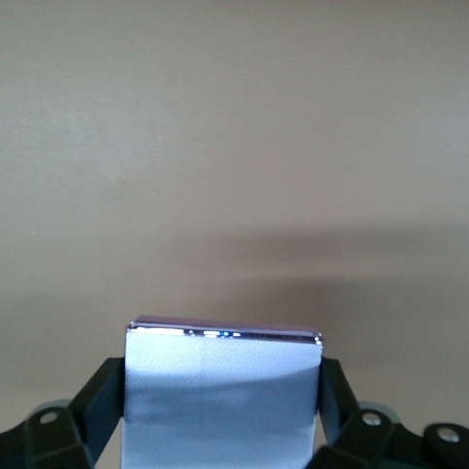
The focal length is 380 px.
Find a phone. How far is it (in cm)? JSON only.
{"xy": [221, 395], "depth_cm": 14.1}
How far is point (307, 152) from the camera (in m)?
0.351
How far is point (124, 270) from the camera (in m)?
0.352
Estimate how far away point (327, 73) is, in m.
0.344
